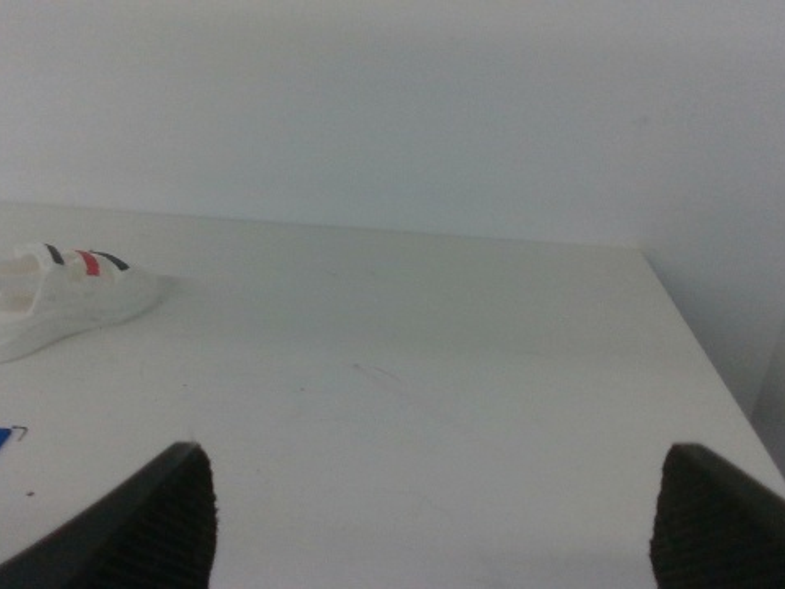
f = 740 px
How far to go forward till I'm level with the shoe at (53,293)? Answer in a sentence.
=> The shoe at (53,293) lies ahead of the gripper tips, along the gripper axis, by 33.3 centimetres.
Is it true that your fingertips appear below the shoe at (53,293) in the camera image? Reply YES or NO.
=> YES.
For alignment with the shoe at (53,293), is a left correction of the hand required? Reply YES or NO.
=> YES
